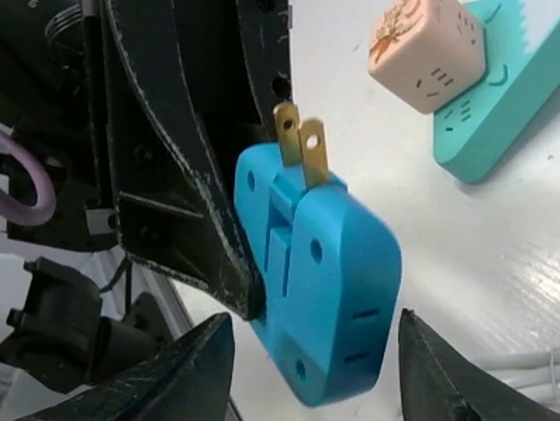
Would a person facing the camera see the blue two-prong plug to the right of the pinkish cube seen at (x=427, y=54)?
a) no
b) yes

b)

To get the pinkish cube seen at (x=427, y=54) centred in the shot as soon as possible, should the camera turn left or right?
a) left
b) right

b)

